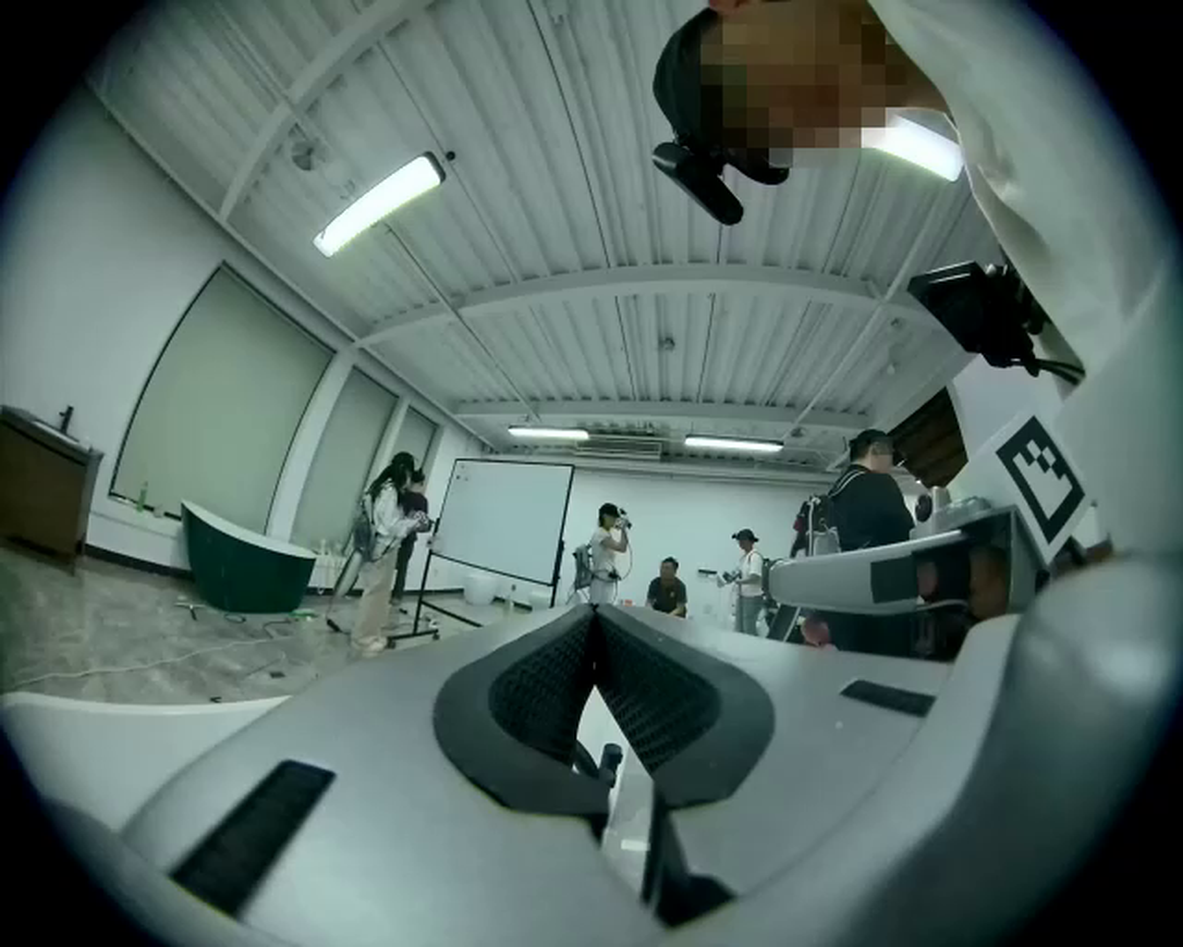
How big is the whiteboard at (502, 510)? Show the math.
True size ≈ 109.8 cm
Edges: (491, 570), (512, 463)
Apparent size = √((512 - 491)² + (570 - 463)²) = 109 px
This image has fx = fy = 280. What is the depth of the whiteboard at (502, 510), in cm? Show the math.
Depth = focal length · true size / apparent size = 280 · 109.8 / 109 = 282.1 cm
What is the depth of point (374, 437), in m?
3.540
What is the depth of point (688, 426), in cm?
474.0
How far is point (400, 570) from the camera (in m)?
3.308
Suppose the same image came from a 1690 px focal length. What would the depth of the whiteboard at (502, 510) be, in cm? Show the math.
Depth = focal length · true size / apparent size = 1690 · 109.8 / 109 = 1702.4 cm
